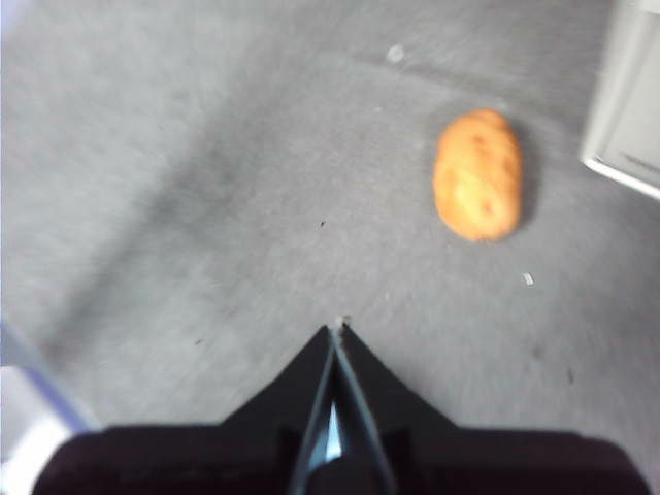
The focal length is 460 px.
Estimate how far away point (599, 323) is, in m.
0.32
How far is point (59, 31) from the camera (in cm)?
58.6
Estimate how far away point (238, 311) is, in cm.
40.1
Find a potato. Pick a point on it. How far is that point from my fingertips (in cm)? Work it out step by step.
Where the fingertips would meet: at (337, 335), depth ≈ 13.4 cm
Potato: at (477, 174), depth ≈ 31.8 cm
Forward = object depth - fingertip depth = 31.8 - 13.4 = 18.4 cm
Right of the fingertips ≈ 9.5 cm
Down from the fingertips ≈ -7.5 cm
Distance = √(forward² + right² + down²) = √(18.4² + 9.5² + (-7.5)²) = 22.0 cm
